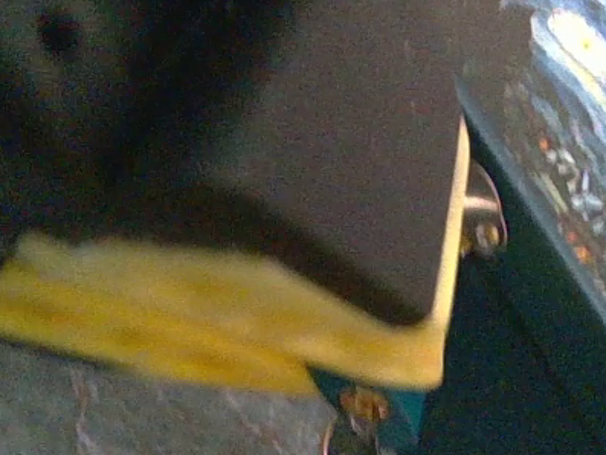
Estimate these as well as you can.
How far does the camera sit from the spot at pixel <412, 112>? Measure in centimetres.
About 6.3 cm.
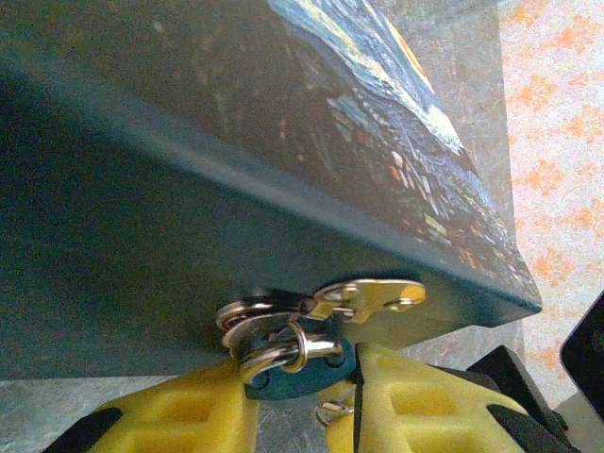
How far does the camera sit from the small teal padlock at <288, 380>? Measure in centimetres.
About 7.4 cm.
